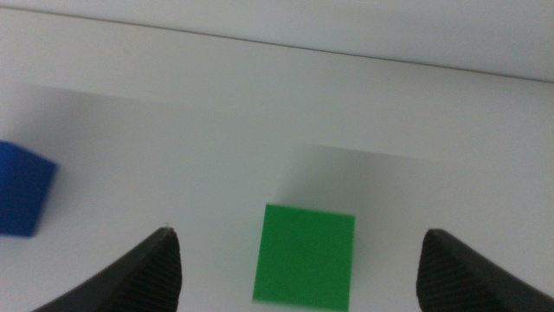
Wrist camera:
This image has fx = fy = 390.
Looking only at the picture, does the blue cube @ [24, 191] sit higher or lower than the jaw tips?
The blue cube @ [24, 191] is higher in the picture.
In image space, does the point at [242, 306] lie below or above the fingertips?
The point at [242, 306] appears below the fingertips in the shot.
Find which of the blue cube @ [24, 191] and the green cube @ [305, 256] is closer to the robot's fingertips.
That's the green cube.
